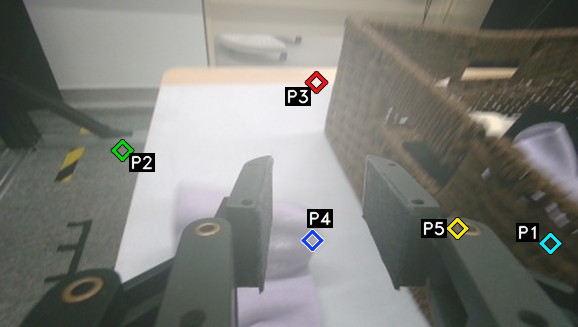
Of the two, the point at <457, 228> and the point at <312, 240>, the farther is the point at <312, 240>.
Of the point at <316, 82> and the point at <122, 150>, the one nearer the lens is the point at <316, 82>.
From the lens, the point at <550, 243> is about 12 centimeters away.
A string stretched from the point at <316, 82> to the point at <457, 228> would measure 41 centimeters.
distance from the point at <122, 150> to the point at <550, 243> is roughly 134 centimeters
